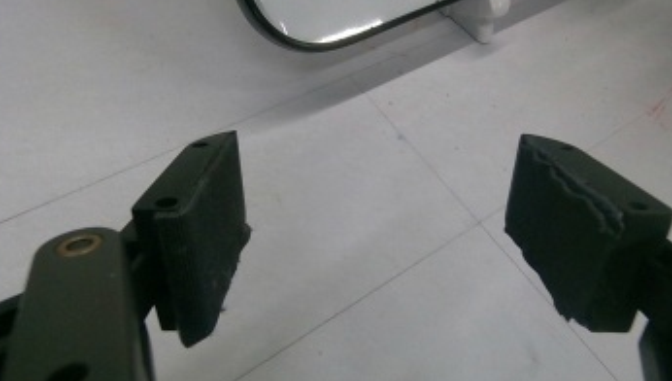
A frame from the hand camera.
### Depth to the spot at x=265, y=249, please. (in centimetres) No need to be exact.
Somewhere near 15 centimetres.

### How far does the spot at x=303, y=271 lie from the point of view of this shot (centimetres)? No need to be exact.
15 centimetres or so.

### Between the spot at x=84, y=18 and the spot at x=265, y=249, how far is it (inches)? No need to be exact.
Looks like 6 inches.

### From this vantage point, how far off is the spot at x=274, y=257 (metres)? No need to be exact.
0.15 metres or so.

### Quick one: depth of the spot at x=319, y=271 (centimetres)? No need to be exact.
Looks like 15 centimetres.

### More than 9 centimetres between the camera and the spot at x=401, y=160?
Yes.

